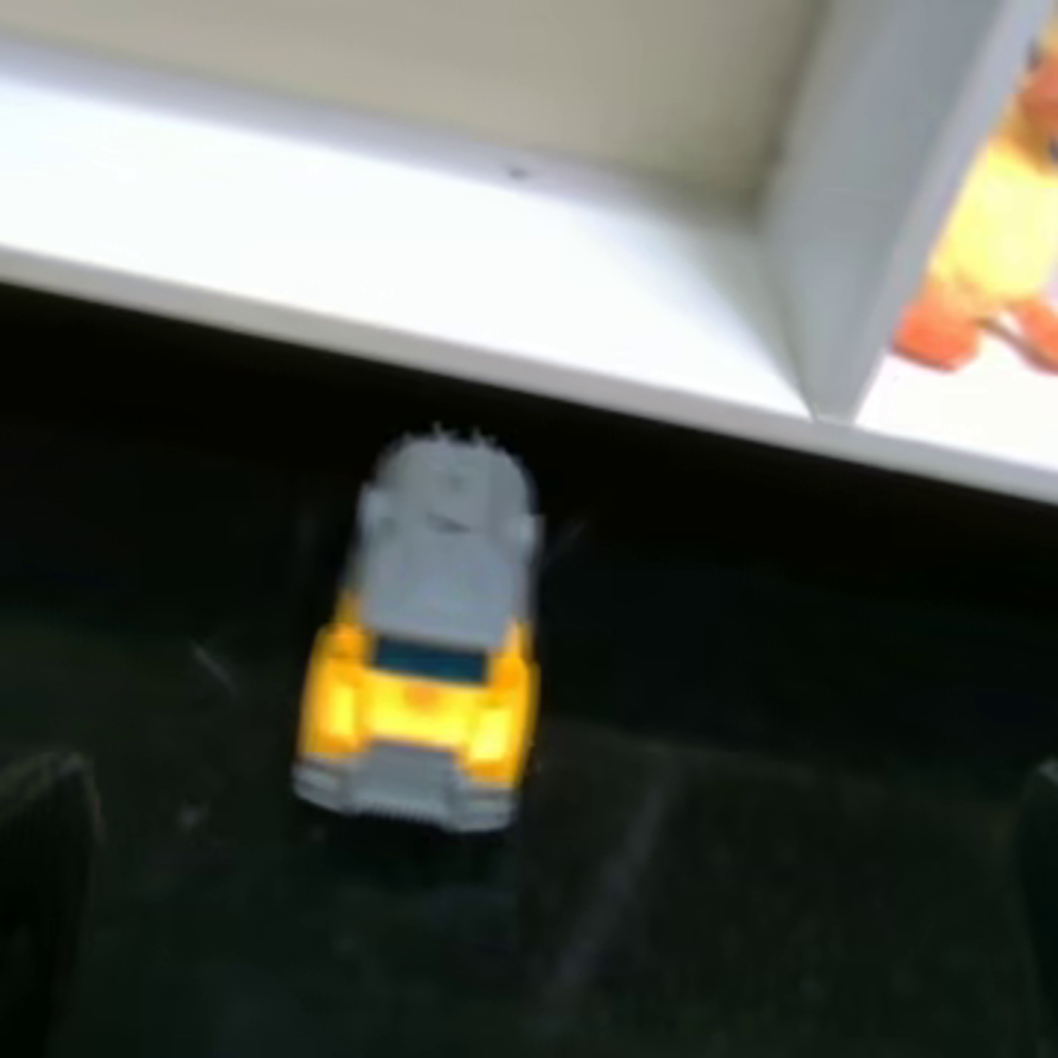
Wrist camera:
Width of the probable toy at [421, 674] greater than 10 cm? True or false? False.
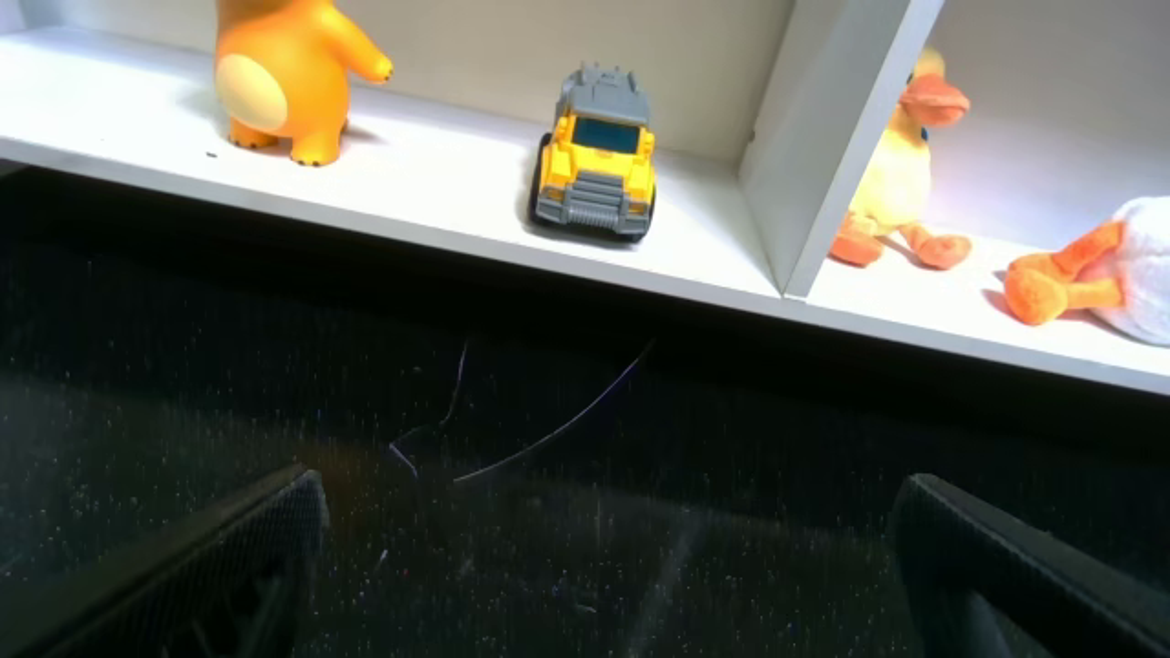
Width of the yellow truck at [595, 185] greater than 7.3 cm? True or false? False.
